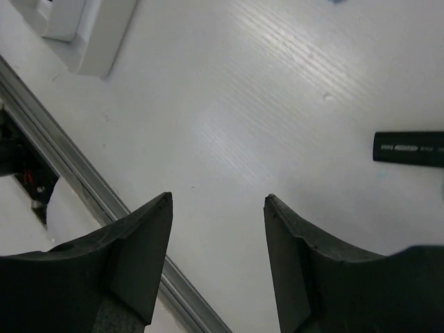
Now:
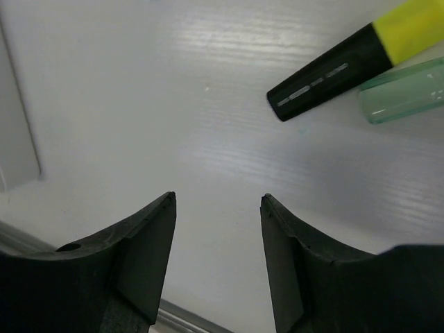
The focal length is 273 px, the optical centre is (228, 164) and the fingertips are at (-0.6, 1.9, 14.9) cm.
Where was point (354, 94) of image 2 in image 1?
[443, 173]
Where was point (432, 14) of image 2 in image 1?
out of view
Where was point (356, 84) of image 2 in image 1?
out of view
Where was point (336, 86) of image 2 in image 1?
[438, 161]
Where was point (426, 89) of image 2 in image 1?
out of view
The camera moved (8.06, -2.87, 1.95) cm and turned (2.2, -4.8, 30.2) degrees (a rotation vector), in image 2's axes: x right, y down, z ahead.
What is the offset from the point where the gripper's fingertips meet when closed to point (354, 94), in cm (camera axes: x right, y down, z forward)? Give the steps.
Same point in image 1: (443, 173)
Lens distortion: small
Corrected for the turn = (443, 173) rotated by (-2.2, 4.8, -30.2) degrees = (456, 61)
Disparity in x = 456 - 354 = 102 px
Pixels from centre = 456 - 228 = 228 px
Depth = (focal length · move right - pixels from centre · move ahead) / disparity = (273 · 8.06 - 228 · 1.95) / 102 = (2200.38 - 444.6) / 102 = 1755.78 / 102 = 17.2 cm
Right of the camera = (x - centre x) · depth / focal length = (354 - 228) · 17.2 / 273 = 7.9 cm
Down from the camera = (y - centre y) · depth / focal length = (94 - 164) · 17.2 / 273 = -4.4 cm
From the fingertips = (right, down, depth) - fingertips = (7.9, -4.4, 17.2) - (-0.6, 1.9, 14.9) = (8.5, -6.3, 2.3) cm
Between the fingers? no
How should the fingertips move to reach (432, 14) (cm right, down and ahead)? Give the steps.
Same point in image 1: out of view, so can't triangulate
Depth ≈ 13.0 cm
Right of the camera = (x - centre x) · depth / focal length = (432 - 228) · 13.0 / 273 = 9.7 cm
Down from the camera = (y - centre y) · depth / focal length = (14 - 164) · 13.0 / 273 = -7.1 cm
From the fingertips = (right, down, depth) - fingertips = (9.7, -7.1, 13.0) - (-0.6, 1.9, 14.9) = (10.3, -9.0, -1.9) cm
Between the fingers? no
